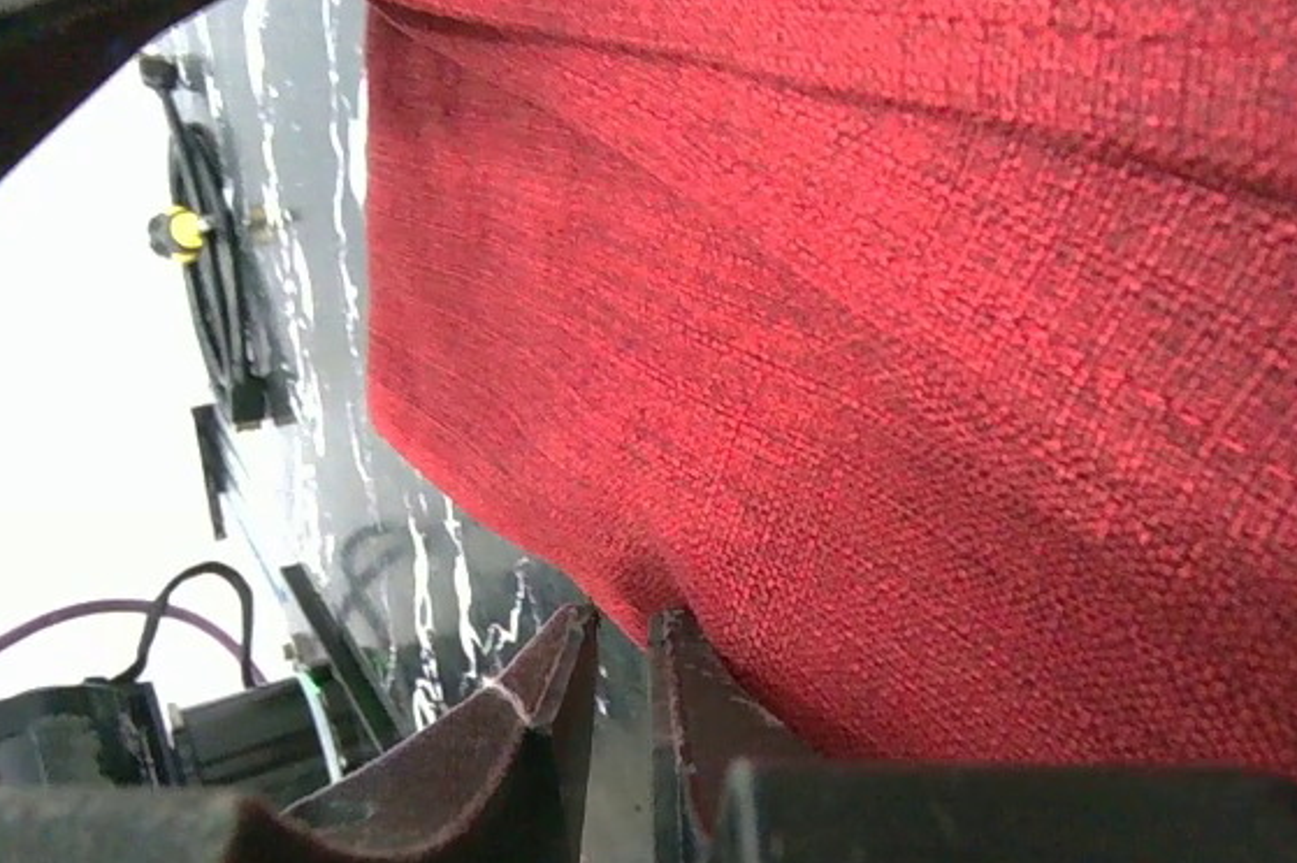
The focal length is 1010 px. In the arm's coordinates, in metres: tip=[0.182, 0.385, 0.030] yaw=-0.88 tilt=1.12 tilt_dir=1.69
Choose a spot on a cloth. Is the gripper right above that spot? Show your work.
Cloth: at (1010, 312)
Spot straight below the gripper: (625, 624)
Gap right in the image ≈ 0.062 m
Gap up in the image ≈ 0.056 m
Image right, in the arm's axes = (cos(yaw), sin(yaw)) = (cos(-0.88), sin(-0.88)) = (0.637, -0.771)
Image up, in the arm's axes = (-sin(yaw), cos(yaw)) = (0.771, 0.637)
Move = gap right × image right + gap up × image up = 0.062 × (0.637, -0.771) + 0.056 × (0.771, 0.637) = (0.083, -0.012) m
Goal = tip + move = (0.182, 0.385) + (0.083, -0.012) = (0.265, 0.373) m
Distance to move = √(0.083² + (-0.012)²) = 0.084 m
Lined up (within 0.02 m)? 0.084 ≥ 0.02, so no
